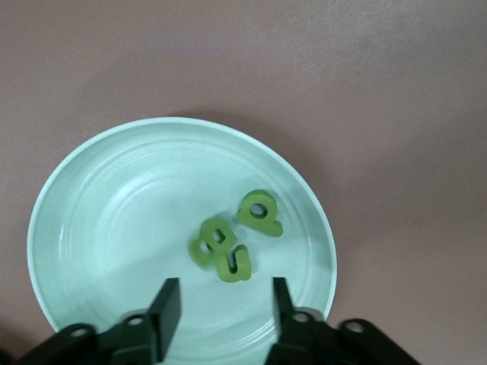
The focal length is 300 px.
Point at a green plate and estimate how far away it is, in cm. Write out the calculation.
Position in the image: (99, 228)
Edges: (27, 241), (333, 241)
Apparent span = 333 − 27 = 306 px
Real span ≈ 19.1 cm
Distance = focal length × real span ÷ apparent span = 300 × 19.1 ÷ 306 = 18.7 cm
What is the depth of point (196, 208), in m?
0.203
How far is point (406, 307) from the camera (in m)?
0.221
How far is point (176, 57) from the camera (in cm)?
18.7
